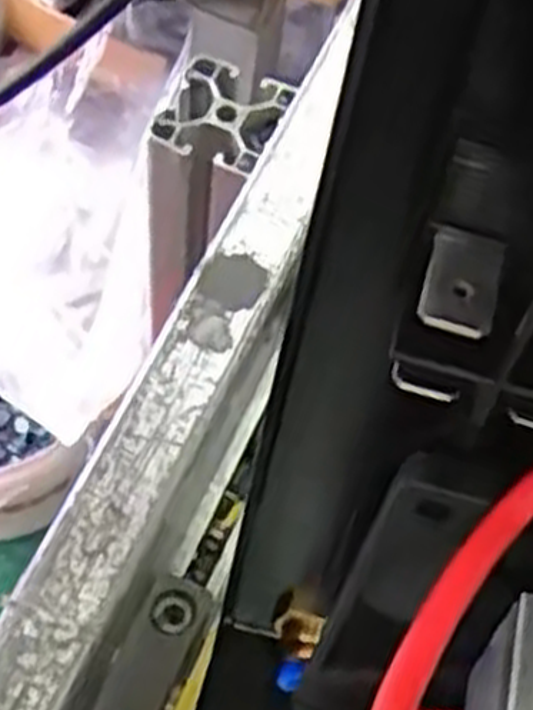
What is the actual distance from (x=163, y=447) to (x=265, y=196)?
8.1 centimetres

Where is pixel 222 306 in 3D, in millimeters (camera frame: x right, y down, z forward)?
(-12, -13, 290)

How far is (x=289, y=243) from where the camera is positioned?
30.3cm

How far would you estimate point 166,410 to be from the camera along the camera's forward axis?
0.28 metres

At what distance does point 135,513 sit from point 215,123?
141 millimetres

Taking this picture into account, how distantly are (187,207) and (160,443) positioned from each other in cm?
11.0

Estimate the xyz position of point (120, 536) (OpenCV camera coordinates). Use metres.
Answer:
(-0.034, 0.042, 0.259)

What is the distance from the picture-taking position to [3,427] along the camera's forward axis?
107.0 cm

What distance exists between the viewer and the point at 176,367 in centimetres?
28.0

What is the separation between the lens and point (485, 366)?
9.5cm

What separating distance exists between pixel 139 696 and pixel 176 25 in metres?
0.43

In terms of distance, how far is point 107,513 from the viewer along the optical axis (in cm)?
26.1

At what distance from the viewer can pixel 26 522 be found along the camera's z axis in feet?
3.53

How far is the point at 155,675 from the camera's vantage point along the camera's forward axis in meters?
0.27

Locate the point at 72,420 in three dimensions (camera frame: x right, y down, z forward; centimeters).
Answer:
(-9.0, 3.0, 51.4)

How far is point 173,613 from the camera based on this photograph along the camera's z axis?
11.04 inches

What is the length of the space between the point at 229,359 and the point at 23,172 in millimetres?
374

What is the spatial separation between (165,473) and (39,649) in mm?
49
